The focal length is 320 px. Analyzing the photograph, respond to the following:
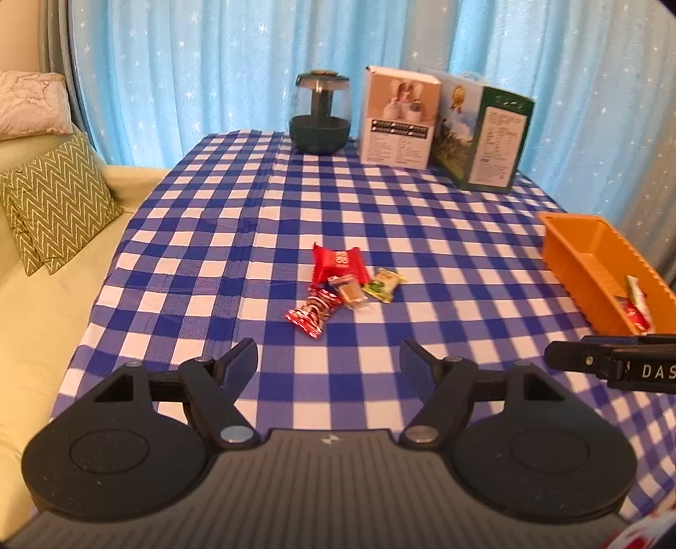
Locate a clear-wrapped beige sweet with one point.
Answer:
(350, 292)

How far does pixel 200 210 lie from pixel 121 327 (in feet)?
0.682

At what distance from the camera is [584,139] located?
0.647 m

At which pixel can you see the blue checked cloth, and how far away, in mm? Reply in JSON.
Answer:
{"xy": [380, 211], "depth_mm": 438}

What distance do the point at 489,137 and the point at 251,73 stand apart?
0.678 metres

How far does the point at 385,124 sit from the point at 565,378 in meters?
0.492

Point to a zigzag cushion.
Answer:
[55,198]

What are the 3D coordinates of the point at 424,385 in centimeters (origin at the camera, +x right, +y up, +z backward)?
(3.4, -4.2, -10.4)

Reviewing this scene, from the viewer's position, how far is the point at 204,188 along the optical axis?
45.7 cm

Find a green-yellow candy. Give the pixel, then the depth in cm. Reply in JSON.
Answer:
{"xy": [385, 285], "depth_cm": 31.7}

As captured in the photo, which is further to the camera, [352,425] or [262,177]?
[262,177]

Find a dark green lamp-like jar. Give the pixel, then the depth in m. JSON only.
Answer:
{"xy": [320, 112], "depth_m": 0.565}

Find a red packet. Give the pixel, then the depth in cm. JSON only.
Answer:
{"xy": [337, 263], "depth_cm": 31.3}

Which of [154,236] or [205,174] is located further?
[205,174]

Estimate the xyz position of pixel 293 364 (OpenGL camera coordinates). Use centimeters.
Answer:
(-3.0, -8.0, -25.3)

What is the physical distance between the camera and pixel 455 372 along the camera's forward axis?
0.087 m

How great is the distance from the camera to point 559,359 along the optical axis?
0.163 metres

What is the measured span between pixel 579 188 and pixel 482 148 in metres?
0.584

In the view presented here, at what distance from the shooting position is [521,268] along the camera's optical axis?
372mm

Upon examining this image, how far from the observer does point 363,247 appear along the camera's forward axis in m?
0.379

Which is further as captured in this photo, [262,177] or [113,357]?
[262,177]

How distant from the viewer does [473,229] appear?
0.429 m

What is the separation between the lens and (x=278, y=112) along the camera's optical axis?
838 millimetres
